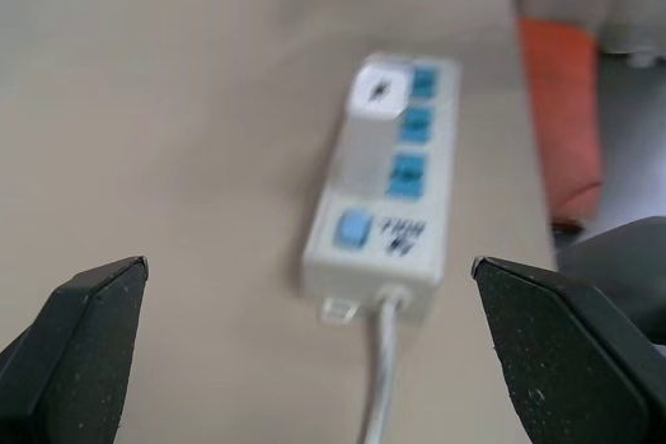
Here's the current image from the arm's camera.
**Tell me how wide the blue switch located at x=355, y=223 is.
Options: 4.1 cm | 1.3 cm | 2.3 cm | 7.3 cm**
1.3 cm

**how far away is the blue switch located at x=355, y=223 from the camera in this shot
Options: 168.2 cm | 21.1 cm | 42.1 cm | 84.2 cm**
21.1 cm

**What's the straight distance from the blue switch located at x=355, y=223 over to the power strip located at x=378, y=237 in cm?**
1.1 cm.

